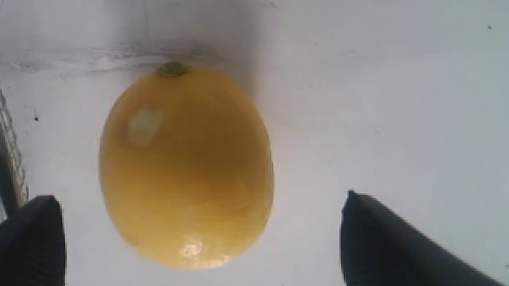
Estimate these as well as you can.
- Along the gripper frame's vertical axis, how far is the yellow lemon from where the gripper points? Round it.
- up 1 centimeter
